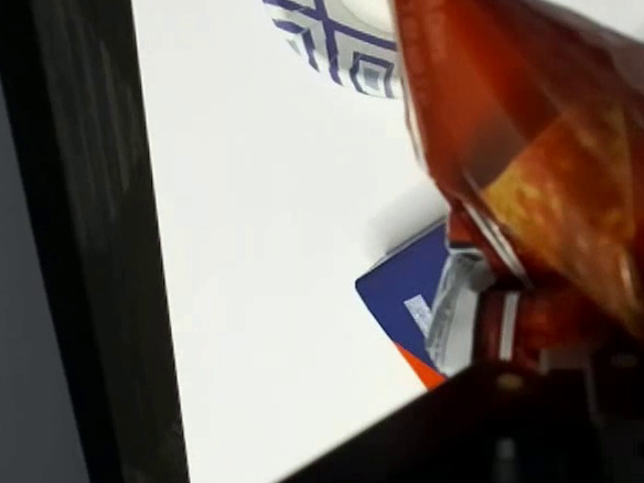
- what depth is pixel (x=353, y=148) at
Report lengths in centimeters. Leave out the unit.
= 49.5
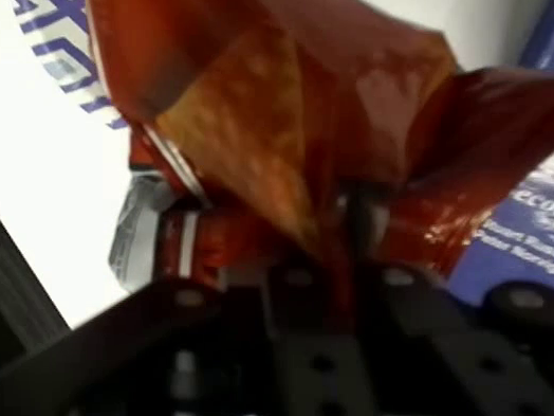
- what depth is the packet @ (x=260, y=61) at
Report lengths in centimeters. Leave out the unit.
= 14.8
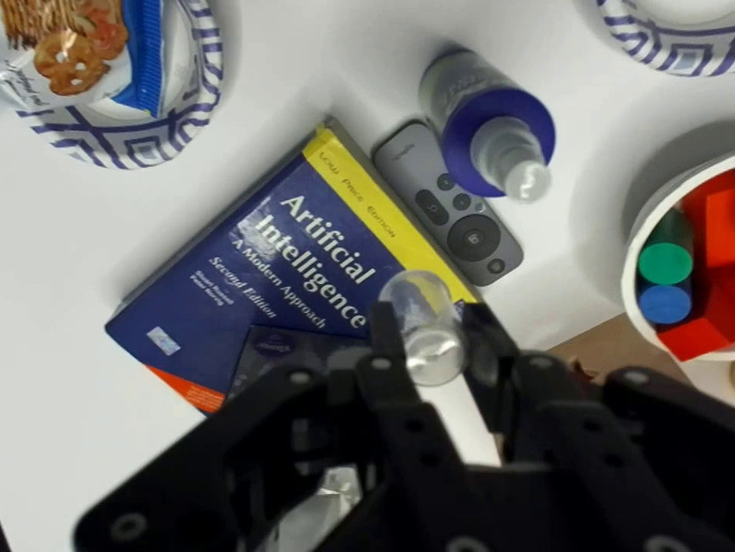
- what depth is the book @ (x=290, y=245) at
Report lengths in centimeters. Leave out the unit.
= 38.6
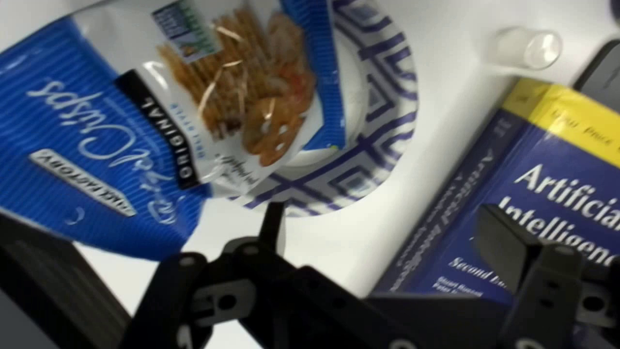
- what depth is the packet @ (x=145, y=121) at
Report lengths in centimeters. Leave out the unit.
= 16.9
